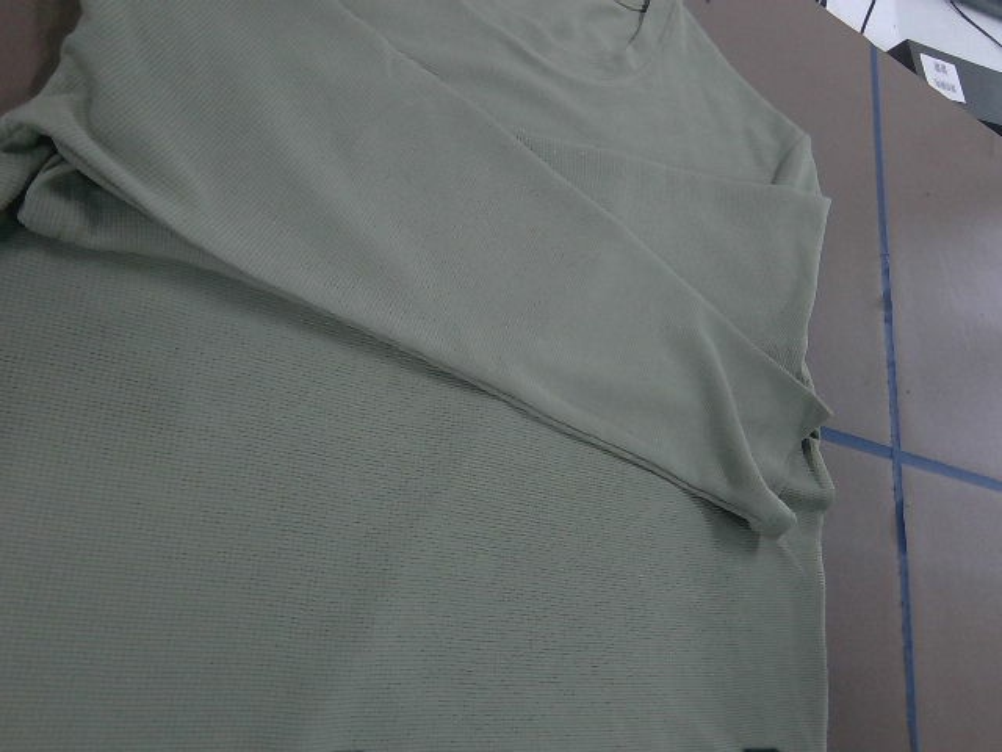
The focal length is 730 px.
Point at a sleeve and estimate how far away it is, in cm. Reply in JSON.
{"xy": [262, 126], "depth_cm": 35.2}
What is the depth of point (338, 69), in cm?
38.0
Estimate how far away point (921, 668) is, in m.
0.53
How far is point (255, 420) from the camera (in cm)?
32.2
